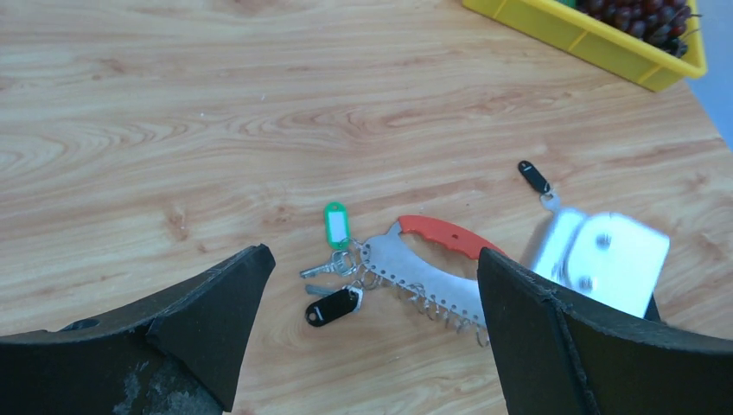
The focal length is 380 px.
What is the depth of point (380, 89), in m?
0.443
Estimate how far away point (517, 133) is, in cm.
47.3
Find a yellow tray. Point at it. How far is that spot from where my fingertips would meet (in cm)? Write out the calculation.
Where the fingertips would meet: pixel (369, 255), depth ≈ 14.9 cm
Yellow tray: pixel (540, 17), depth ≈ 51.4 cm
Forward = object depth - fingertip depth = 51.4 - 14.9 = 36.5 cm
Right of the fingertips ≈ 23.4 cm
Down from the fingertips ≈ -28.6 cm
Distance = √(forward² + right² + down²) = √(36.5² + 23.4² + (-28.6)²) = 51.9 cm
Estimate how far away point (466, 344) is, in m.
0.358
